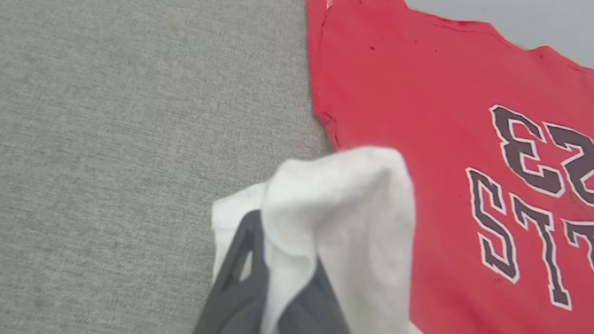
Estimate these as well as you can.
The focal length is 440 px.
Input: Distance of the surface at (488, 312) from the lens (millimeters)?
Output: 202mm
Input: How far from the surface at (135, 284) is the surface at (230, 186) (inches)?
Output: 2.5in
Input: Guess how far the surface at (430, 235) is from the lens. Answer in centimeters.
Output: 22.1cm
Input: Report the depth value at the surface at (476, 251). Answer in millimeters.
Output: 227mm
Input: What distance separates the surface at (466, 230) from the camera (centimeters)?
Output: 23.4cm
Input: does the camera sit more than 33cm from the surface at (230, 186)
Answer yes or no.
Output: no
